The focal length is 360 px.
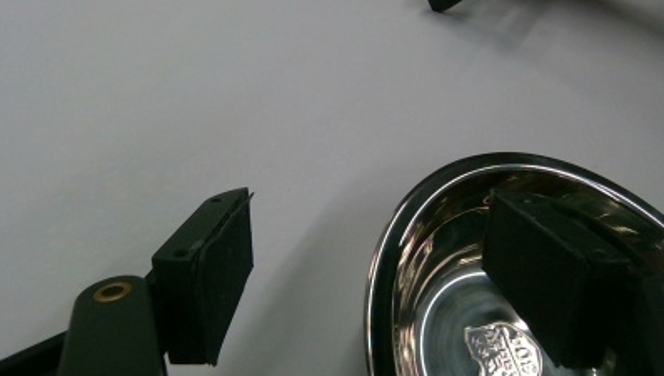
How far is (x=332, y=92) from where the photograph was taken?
8.13 inches

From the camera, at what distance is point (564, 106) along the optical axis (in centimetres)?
23.7

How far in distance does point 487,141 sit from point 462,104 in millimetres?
29

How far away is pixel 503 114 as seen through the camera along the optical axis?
0.22m

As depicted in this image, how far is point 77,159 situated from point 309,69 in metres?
0.12

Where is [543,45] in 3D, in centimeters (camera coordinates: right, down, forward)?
(15.8, -10.6, 26.8)

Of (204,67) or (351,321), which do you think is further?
(204,67)

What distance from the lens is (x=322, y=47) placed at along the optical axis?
22.4 cm

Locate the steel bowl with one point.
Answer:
(417, 268)

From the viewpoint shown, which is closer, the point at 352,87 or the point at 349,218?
the point at 349,218

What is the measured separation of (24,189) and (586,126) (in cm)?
30.5

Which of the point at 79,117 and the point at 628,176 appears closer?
the point at 79,117

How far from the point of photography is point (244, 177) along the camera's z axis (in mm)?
169

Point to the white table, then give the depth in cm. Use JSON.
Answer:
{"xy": [191, 92], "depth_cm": 18.9}

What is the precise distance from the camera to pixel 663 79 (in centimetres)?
27.3

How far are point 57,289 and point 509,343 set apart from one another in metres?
0.17

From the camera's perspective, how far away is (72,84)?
0.587ft

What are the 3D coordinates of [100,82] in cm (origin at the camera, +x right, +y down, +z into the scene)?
(-11.6, -5.3, 18.3)

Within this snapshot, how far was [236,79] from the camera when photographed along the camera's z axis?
0.20 meters
